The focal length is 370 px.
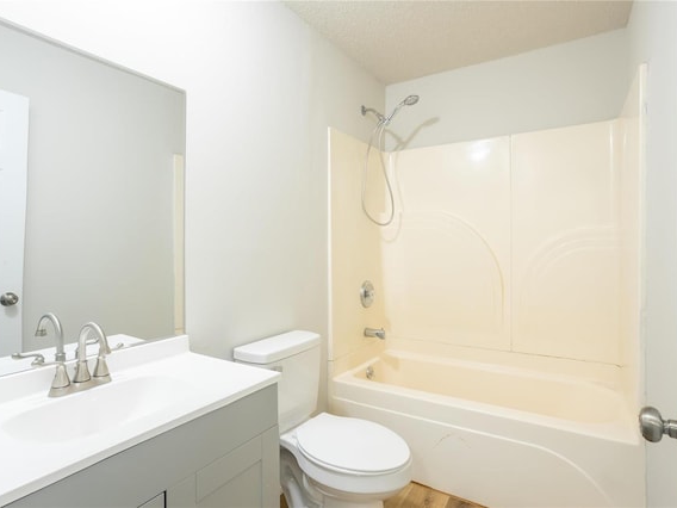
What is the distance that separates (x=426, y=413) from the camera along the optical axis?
6.29ft

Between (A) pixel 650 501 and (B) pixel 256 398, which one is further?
(A) pixel 650 501

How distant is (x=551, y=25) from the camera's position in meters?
2.08

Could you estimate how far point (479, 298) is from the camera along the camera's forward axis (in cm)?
247

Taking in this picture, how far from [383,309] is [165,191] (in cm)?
185

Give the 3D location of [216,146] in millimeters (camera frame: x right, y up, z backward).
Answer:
(-512, 454, -1568)

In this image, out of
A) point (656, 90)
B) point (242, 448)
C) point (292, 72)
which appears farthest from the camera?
point (292, 72)

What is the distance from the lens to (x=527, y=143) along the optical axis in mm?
2324

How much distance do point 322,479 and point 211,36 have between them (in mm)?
1847

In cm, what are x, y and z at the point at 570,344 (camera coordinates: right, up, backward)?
(140, -54, -220)

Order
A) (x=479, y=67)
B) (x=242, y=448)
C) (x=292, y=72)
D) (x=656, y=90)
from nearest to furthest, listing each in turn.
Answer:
1. (x=242, y=448)
2. (x=656, y=90)
3. (x=292, y=72)
4. (x=479, y=67)

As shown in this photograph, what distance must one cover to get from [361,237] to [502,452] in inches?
58.4

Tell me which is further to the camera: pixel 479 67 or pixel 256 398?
pixel 479 67

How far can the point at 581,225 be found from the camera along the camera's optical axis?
7.14 feet

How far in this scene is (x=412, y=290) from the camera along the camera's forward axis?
8.88ft

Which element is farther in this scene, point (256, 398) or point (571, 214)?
point (571, 214)

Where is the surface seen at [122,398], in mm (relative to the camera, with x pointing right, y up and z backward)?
(-651, -437, -1132)

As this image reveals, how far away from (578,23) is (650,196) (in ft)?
4.10

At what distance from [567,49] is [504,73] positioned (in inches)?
14.5

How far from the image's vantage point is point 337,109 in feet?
7.67

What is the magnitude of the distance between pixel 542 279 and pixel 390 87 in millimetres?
1809

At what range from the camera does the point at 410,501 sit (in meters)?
1.85

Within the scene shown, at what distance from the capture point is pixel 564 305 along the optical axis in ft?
7.29
